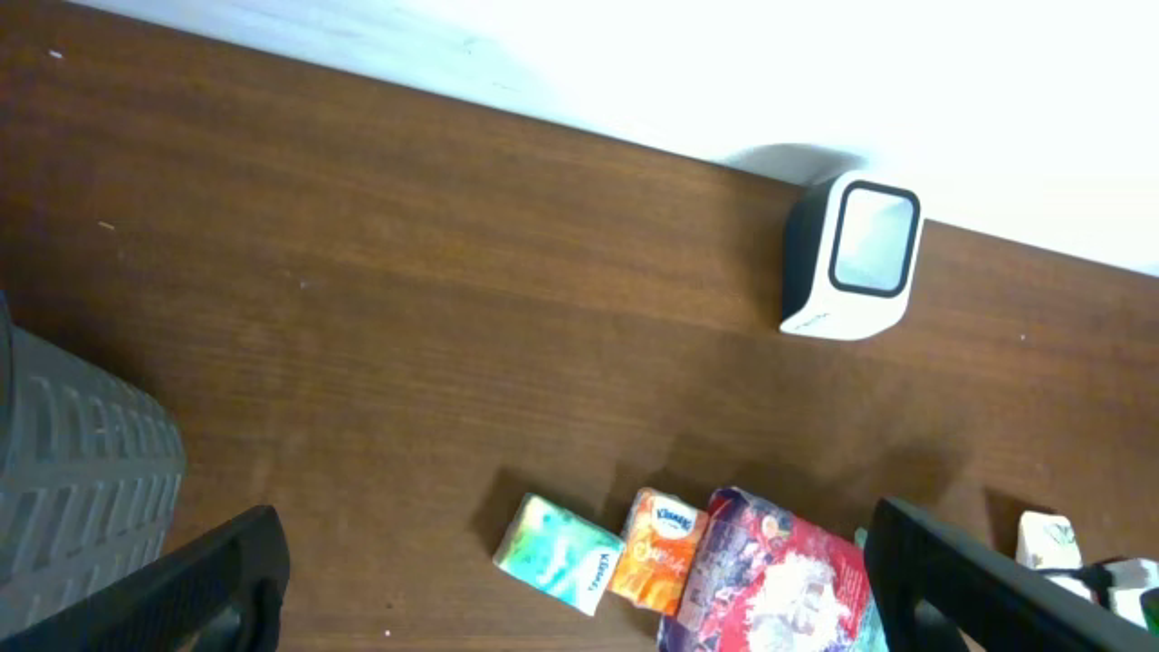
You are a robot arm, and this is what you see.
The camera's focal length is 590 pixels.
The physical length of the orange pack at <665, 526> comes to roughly 0.077 metres.
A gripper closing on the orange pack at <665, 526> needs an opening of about 0.050 metres.
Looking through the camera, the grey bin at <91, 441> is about 0.224 metres away.
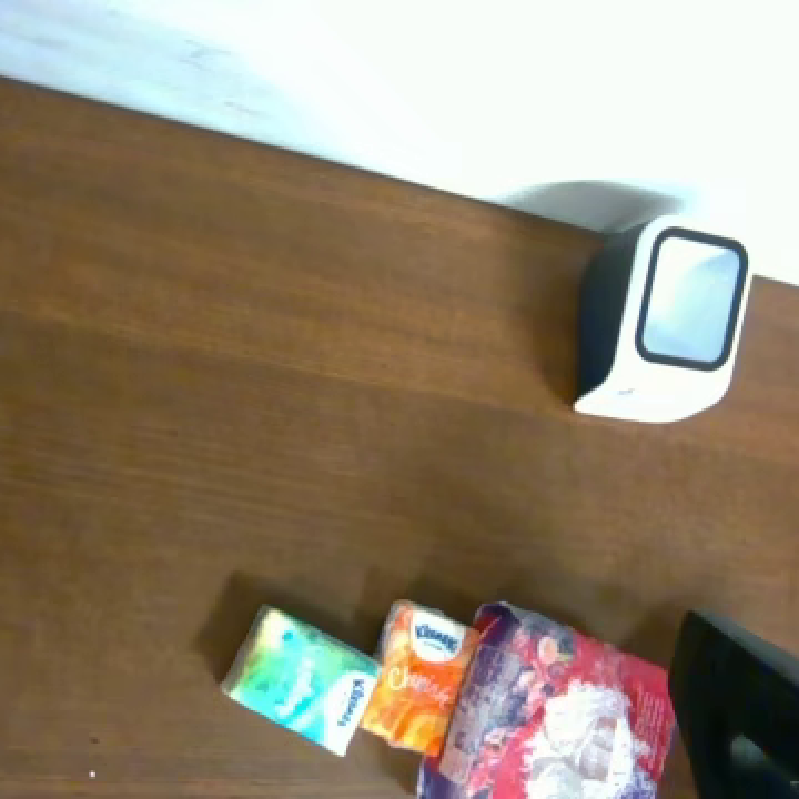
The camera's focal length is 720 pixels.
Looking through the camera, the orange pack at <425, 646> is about 0.422 metres away.
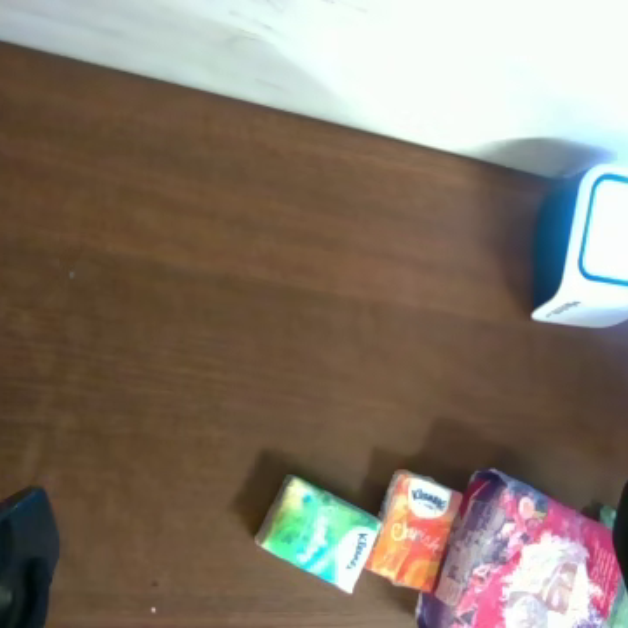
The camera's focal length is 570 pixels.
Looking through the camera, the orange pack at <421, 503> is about 0.421 metres away.
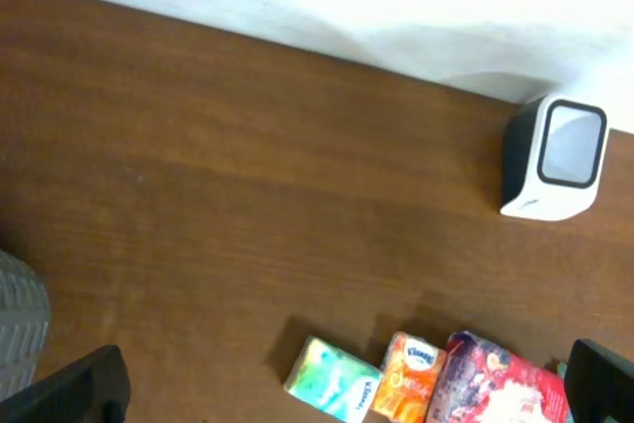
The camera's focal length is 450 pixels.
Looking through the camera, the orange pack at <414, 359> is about 0.422 metres away.
